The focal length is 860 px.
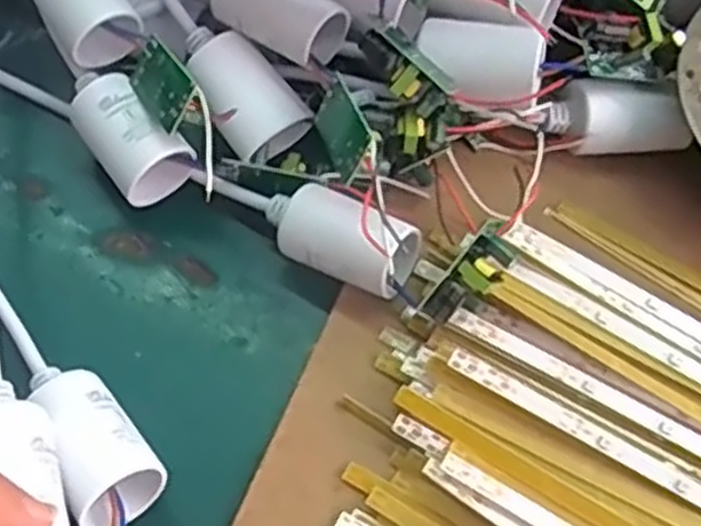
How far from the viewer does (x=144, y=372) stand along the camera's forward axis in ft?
0.95

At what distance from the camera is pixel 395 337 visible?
0.30 metres

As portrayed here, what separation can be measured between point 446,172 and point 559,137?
0.04 meters

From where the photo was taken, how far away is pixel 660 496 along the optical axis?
26.3 cm

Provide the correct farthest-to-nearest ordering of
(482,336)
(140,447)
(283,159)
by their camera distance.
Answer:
(283,159)
(482,336)
(140,447)

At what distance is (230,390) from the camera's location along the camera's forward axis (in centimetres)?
28.7

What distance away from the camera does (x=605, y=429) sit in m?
0.27

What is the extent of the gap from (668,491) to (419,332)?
9.1 centimetres

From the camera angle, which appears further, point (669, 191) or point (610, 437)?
point (669, 191)

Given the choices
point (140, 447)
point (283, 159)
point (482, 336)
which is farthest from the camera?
point (283, 159)

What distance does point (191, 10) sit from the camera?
0.33 metres

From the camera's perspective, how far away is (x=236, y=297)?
0.30 metres

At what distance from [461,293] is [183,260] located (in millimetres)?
102

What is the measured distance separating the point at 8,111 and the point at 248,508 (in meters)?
0.18

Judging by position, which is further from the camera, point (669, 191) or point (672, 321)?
point (669, 191)

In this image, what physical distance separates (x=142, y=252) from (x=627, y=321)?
16.9cm

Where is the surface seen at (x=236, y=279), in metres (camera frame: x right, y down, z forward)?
(-0.041, 0.006, 0.309)

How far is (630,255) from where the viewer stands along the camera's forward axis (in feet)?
1.00

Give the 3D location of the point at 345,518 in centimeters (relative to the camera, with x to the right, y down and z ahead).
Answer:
(-0.1, 7.9, 26.6)

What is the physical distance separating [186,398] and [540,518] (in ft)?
0.39

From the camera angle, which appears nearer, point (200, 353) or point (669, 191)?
point (200, 353)

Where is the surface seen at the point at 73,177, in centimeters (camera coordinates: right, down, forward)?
(-10.6, -3.3, 32.6)

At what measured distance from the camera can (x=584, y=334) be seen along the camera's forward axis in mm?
282
